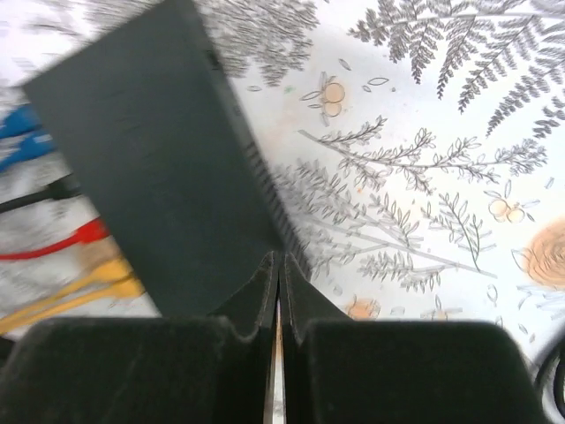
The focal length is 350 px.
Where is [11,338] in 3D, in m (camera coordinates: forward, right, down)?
(0.292, -0.230, 0.104)

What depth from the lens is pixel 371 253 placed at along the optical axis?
0.669 feet

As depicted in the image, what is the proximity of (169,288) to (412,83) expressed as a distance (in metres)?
0.17

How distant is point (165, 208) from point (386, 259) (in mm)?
128

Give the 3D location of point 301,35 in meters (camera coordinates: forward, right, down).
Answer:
(0.165, 0.009, -0.086)

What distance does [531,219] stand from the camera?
181 mm

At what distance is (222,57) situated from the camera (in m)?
0.17

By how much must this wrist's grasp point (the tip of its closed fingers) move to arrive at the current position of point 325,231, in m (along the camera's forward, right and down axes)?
(0.054, 0.026, -0.010)

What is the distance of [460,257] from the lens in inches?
7.69

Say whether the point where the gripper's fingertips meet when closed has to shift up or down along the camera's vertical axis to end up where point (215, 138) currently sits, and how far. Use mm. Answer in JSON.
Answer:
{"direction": "up", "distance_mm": 56}

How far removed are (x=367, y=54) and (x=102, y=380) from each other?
170mm

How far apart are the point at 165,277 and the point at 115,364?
183 mm

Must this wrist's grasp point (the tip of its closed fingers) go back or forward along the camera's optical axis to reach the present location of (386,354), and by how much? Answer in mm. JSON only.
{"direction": "back", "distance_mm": 117}

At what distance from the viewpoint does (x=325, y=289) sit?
219mm

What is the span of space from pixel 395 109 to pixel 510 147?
0.194ft

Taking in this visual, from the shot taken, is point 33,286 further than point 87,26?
Yes

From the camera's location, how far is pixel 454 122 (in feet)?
0.55

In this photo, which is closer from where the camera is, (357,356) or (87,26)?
(357,356)

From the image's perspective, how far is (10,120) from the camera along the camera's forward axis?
19.3cm

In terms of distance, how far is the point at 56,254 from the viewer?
0.24m

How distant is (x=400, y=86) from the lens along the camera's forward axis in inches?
6.55

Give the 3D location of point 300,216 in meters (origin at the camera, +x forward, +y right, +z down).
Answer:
(0.202, 0.010, 0.001)

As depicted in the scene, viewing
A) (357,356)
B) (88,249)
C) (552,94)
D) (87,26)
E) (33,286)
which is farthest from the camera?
(33,286)

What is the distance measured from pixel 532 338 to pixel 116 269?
26.2 cm

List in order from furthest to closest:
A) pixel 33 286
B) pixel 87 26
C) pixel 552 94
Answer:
pixel 33 286
pixel 87 26
pixel 552 94

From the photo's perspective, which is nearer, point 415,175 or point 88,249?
point 415,175

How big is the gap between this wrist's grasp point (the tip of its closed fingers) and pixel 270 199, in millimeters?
44
